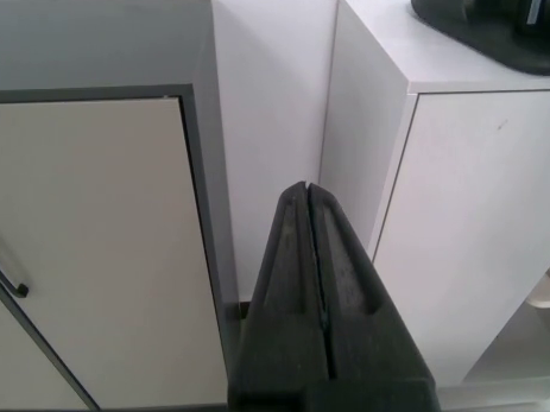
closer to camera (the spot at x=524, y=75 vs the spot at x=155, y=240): the spot at x=524, y=75
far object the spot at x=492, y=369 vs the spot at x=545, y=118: the spot at x=492, y=369
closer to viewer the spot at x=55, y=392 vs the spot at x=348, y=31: the spot at x=348, y=31
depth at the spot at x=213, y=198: 413 mm
